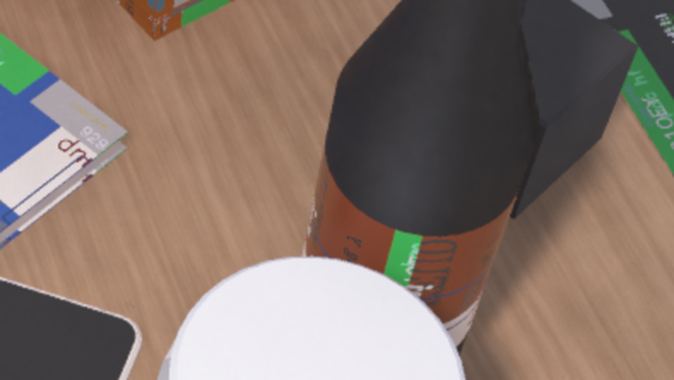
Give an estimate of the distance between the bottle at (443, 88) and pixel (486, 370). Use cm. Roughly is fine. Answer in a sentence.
As the crow flies, the bottle at (443, 88) to pixel (486, 370) is 17cm.
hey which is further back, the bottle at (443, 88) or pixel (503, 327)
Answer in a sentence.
Of the bottle at (443, 88) and pixel (503, 327), the one with the larger depth is pixel (503, 327).
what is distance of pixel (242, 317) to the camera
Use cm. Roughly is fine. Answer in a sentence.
Looking through the camera, pixel (242, 317) is about 48cm away.
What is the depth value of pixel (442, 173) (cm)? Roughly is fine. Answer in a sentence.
As far as I can tell, pixel (442, 173) is 47cm from the camera.
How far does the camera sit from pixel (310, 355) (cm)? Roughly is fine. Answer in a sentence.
The depth at pixel (310, 355) is 47cm.
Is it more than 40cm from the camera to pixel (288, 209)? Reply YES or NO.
YES
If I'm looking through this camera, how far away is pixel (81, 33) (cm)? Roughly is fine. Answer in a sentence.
The range from the camera to pixel (81, 33) is 67cm.
